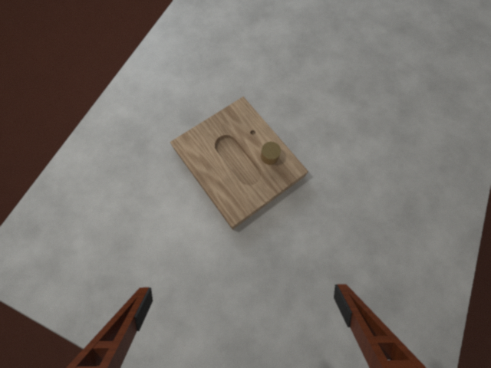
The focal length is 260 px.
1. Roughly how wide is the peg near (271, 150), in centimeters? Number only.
2.6
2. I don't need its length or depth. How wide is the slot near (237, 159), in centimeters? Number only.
3.2
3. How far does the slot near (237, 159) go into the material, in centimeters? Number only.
0.9
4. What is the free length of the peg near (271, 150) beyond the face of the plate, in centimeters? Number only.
1.9
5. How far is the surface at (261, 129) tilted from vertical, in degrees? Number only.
90
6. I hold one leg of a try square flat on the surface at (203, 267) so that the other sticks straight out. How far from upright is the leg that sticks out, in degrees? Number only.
0
